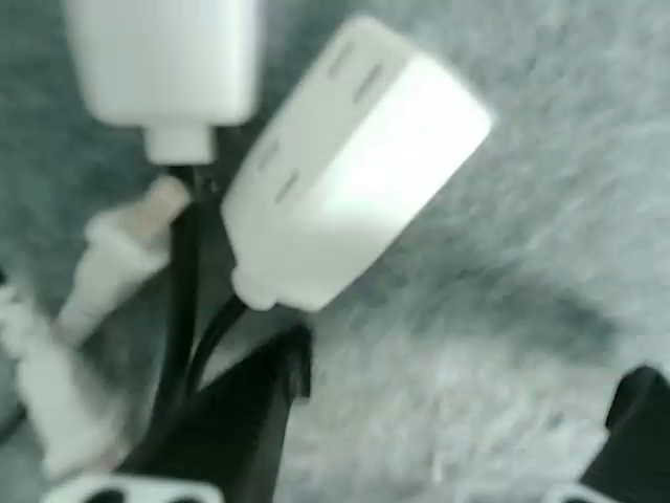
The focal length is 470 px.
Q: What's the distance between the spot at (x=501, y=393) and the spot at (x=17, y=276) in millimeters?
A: About 119 millimeters
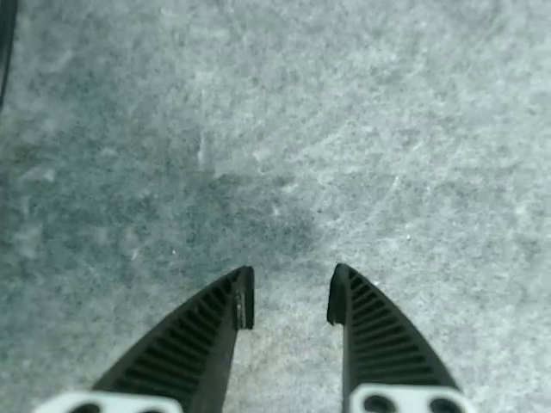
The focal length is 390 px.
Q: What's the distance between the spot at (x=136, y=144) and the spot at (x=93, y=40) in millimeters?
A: About 42 millimeters
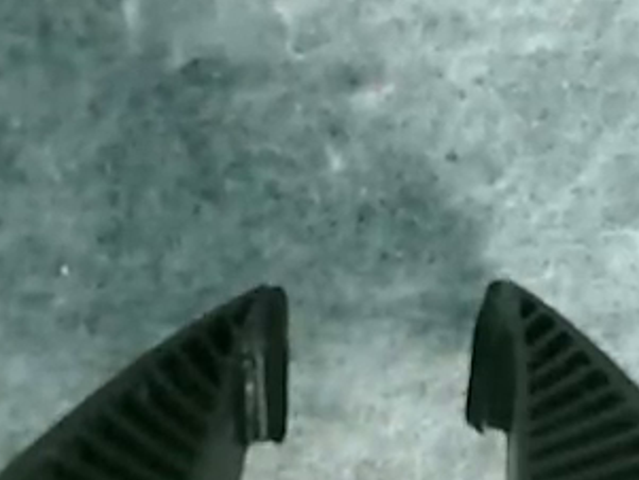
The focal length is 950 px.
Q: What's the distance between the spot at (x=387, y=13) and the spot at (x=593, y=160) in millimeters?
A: About 35 millimeters
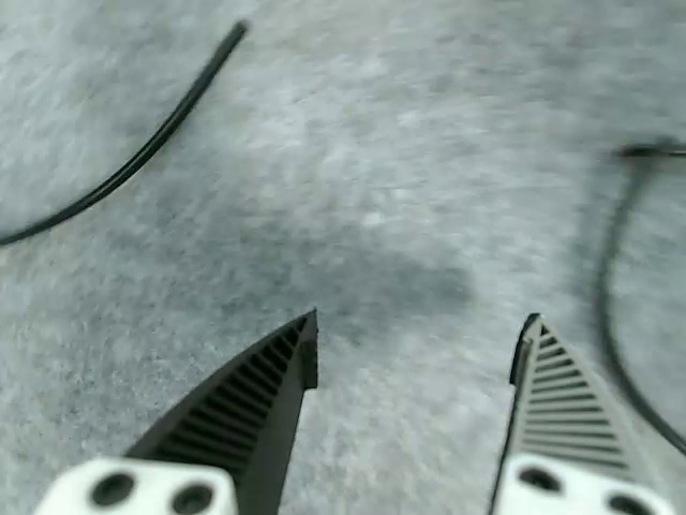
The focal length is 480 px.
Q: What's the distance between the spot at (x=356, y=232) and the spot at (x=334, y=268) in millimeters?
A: About 14 millimeters
